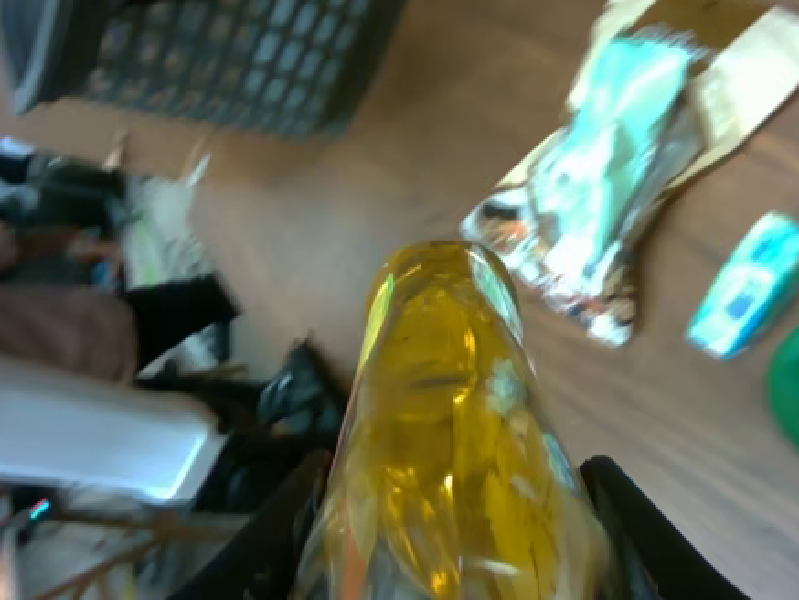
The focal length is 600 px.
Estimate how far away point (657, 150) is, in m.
0.344
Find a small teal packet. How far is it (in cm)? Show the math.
Location: (768, 264)
Opposite edges: (710, 353), (796, 224)
Apparent size = sqrt((796 - 710)^2 + (353 - 224)^2) = 155 px
Physical size ≈ 7.6 cm
Depth = focal length * physical size / apparent size = 600 * 7.6 / 155 = 29.4 cm
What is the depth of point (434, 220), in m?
0.531
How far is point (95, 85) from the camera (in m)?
0.438
